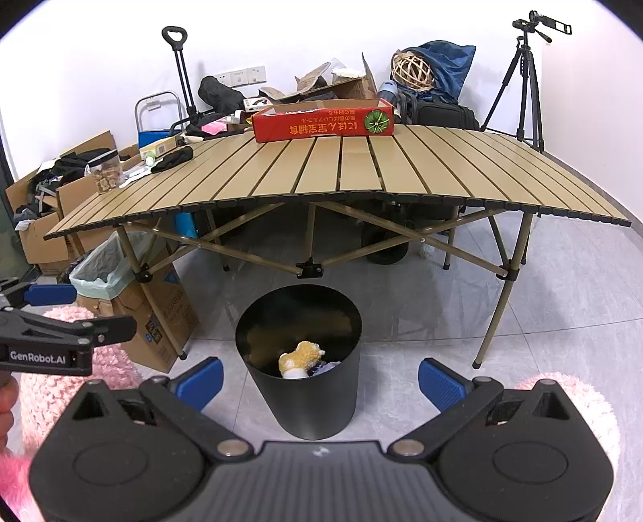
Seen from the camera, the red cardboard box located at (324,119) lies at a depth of 60.1 centimetres.
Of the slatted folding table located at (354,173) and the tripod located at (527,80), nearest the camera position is the slatted folding table.
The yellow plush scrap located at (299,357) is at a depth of 64.4 centimetres.
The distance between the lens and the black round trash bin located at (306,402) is 48.1 centimetres.
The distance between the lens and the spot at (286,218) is 139.0 centimetres.
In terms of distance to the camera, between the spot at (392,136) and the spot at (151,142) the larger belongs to the spot at (151,142).
